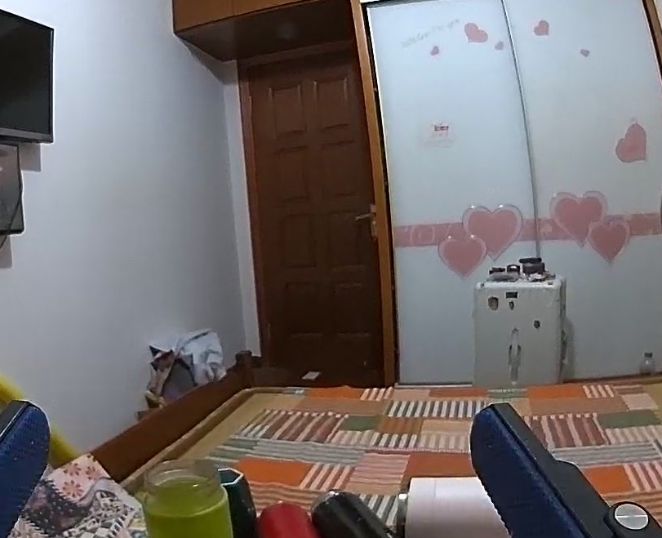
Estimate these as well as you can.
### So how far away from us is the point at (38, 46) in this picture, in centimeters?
138.0

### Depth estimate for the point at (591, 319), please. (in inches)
84.4

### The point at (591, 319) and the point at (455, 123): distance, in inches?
43.7

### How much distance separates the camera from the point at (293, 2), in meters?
2.308

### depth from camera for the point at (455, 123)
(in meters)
2.241

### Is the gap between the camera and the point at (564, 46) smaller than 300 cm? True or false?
true

